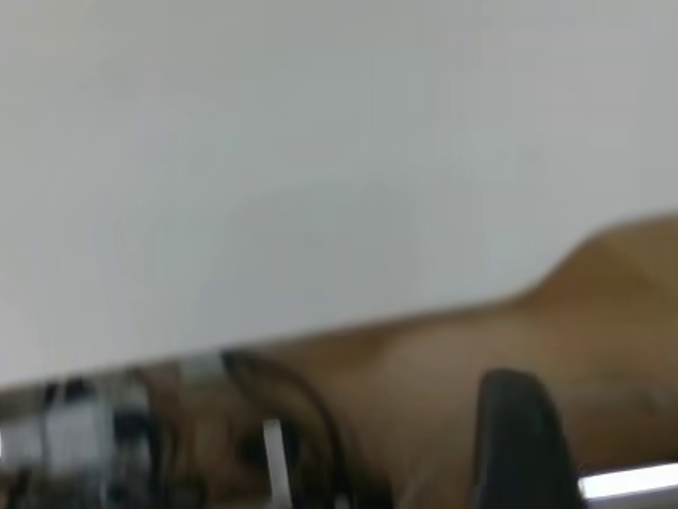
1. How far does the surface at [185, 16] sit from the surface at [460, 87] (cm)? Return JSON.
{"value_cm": 13.4}
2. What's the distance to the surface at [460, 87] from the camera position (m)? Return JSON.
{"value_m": 0.450}
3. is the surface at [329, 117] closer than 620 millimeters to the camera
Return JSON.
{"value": true}
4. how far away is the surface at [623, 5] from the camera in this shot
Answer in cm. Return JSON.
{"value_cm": 45.1}
